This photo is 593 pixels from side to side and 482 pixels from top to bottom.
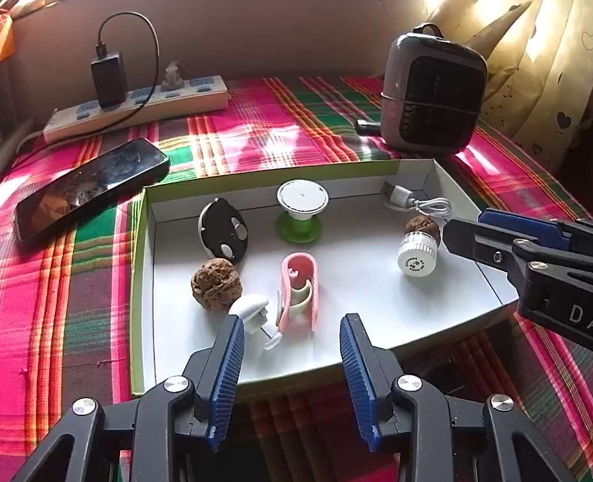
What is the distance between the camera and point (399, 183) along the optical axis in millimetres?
267

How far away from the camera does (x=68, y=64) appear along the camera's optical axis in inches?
14.72

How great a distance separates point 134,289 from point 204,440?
0.357 feet

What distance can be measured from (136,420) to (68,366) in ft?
0.444

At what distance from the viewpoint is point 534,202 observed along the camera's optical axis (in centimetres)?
30.4

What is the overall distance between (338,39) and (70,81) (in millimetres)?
488

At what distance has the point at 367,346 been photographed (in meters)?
0.096

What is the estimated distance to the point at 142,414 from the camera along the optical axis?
0.062m

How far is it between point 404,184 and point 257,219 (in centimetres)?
13.5

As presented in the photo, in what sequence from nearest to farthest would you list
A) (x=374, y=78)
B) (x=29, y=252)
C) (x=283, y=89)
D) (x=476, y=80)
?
(x=29, y=252), (x=476, y=80), (x=283, y=89), (x=374, y=78)

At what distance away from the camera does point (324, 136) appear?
338mm

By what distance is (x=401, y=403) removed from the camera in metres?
0.073

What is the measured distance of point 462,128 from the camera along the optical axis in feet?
0.992

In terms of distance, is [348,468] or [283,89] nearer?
[348,468]

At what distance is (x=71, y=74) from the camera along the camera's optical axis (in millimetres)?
387

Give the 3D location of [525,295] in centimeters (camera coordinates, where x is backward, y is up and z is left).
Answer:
(-8.4, -1.8, -7.6)

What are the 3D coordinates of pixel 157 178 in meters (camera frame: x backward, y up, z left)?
(-0.267, 0.058, 0.127)

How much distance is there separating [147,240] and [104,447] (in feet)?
0.508

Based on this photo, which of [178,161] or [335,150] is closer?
[178,161]

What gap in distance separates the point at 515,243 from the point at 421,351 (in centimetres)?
8.0

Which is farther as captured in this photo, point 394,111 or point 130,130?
point 130,130

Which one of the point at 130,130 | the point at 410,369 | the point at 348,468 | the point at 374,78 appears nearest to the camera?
the point at 348,468

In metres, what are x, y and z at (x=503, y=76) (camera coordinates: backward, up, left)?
(-0.497, 0.346, -0.440)
